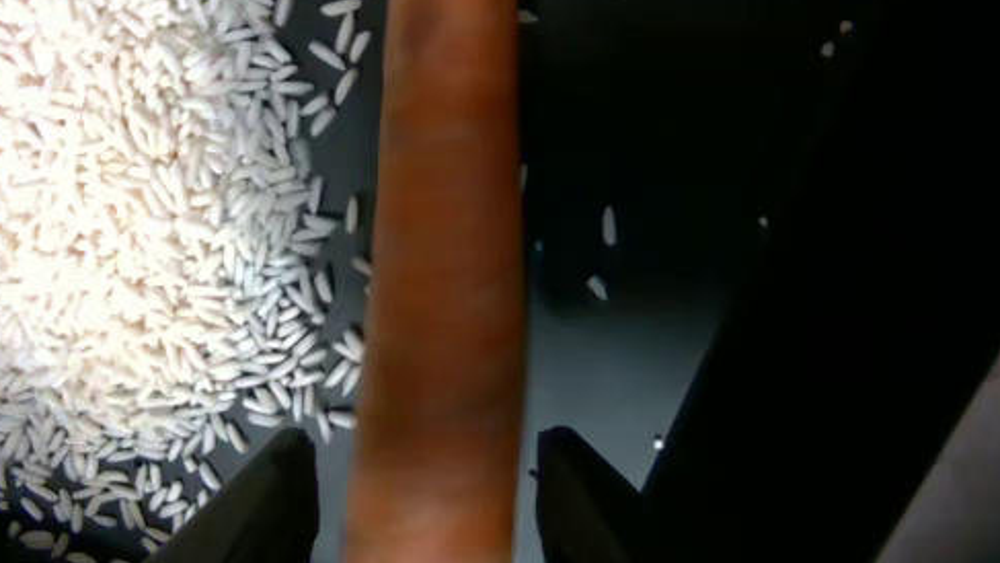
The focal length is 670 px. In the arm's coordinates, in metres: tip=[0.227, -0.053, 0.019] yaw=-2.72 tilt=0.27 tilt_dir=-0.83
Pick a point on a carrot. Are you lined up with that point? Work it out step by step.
Carrot: pixel (428, 541)
Where the gripper would land: (411, 459)
Error right in the picture ≈ 0.002 m
Error up in the picture ≈ -0.012 m
Picture right, in the arm's axes = (cos(yaw), sin(yaw)) = (cos(-2.72), sin(-2.72)) = (-0.912, -0.409)
Picture up, in the arm's axes = (-sin(yaw), cos(yaw)) = (0.409, -0.912)
Move = error right × picture right + error up × picture up = 0.002 × (-0.912, -0.409) + (-0.012) × (0.409, -0.912) = (-0.007, 0.010) m
Target = tip + move = (0.227, -0.053) + (-0.007, 0.010) = (0.220, -0.043) m
Distance to move = √((-0.007)² + 0.010²) = 0.012 m
Lined up (within 0.02 m)? 0.012 < 0.02, so yes
